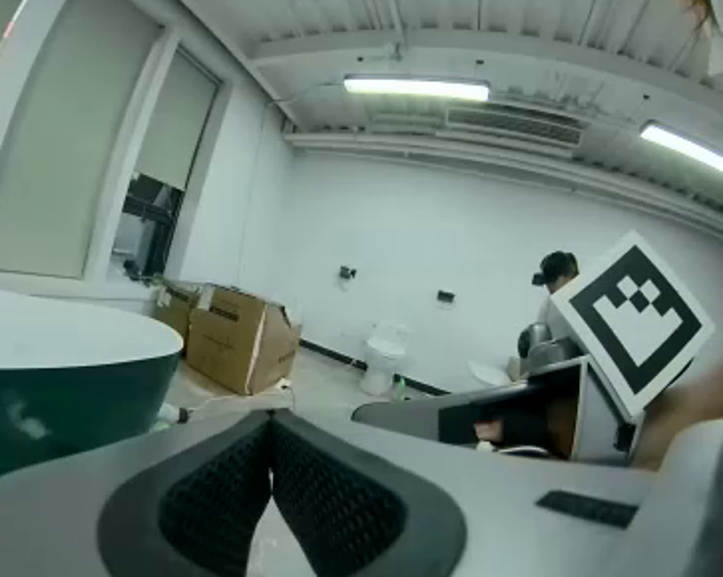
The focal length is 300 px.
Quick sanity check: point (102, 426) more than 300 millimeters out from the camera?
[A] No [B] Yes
B
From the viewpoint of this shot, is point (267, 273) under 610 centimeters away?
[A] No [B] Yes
B
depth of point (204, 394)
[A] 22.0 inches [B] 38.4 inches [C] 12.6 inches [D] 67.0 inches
D
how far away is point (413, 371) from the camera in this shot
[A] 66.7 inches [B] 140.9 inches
B
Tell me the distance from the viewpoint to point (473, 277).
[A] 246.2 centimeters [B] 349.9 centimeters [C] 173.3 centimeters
B
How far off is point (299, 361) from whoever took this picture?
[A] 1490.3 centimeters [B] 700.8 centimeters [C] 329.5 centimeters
C
